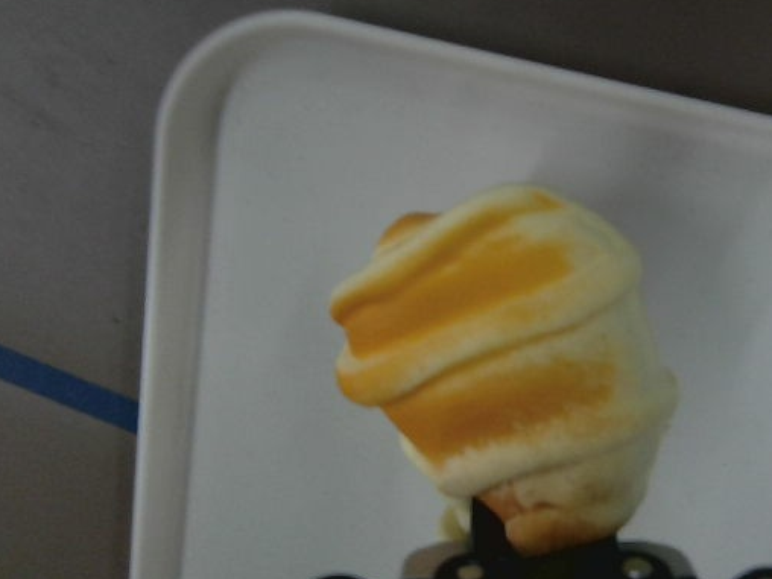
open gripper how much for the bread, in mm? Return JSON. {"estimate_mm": 66}
